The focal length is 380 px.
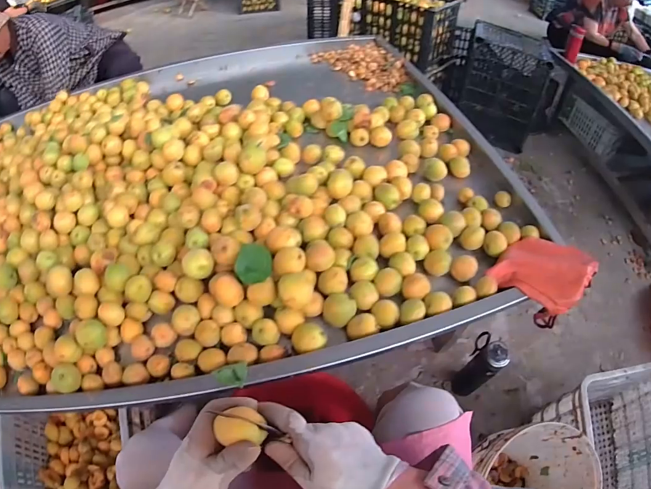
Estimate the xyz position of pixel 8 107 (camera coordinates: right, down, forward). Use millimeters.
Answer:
(-1547, -667, 1275)

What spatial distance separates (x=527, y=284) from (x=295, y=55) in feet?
3.278

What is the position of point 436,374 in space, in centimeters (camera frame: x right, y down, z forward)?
(30.6, 35.2, 95.8)

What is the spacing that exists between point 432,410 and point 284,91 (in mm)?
941

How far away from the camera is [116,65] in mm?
1187

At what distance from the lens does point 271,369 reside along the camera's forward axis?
496 millimetres

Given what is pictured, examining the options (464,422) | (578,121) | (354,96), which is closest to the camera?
(464,422)

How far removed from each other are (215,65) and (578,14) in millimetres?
2024

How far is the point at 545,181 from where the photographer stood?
1.485 meters

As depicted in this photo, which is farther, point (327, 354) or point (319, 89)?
point (319, 89)

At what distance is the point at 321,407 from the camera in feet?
2.614

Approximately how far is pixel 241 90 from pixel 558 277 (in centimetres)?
101.9

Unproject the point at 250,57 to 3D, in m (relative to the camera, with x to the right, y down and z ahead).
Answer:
(-0.243, -0.622, 1.133)

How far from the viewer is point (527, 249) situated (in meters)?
0.628

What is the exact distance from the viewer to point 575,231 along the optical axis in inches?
51.09

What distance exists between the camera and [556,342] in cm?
98.2

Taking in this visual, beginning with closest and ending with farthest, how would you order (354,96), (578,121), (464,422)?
(464,422) < (354,96) < (578,121)

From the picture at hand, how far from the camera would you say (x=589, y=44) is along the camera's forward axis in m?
1.458

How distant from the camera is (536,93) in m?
1.331

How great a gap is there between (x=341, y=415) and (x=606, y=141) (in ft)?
5.698

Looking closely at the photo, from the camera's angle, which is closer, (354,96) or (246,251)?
(246,251)

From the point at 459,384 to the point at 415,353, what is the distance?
15.7 centimetres

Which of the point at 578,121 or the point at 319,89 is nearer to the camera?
the point at 319,89
